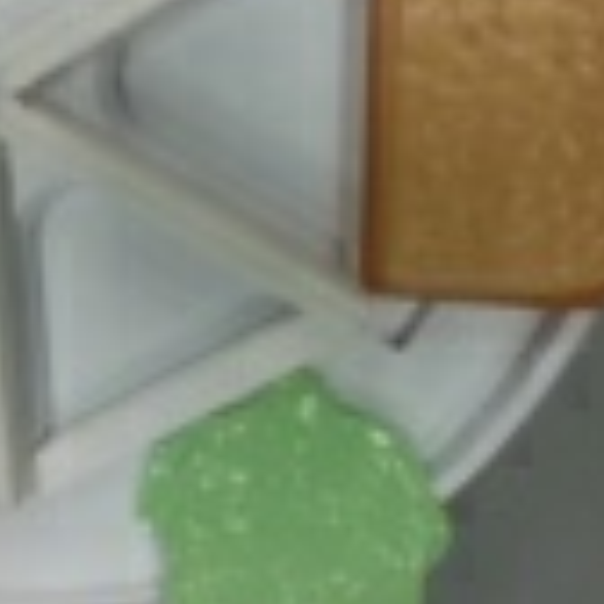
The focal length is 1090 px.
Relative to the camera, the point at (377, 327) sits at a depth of 24.3 cm.
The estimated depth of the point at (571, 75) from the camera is 20.5 cm.
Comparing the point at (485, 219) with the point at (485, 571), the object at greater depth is the point at (485, 571).
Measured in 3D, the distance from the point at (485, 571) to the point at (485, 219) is 17.3 cm.
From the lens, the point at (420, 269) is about 22.2 cm away.
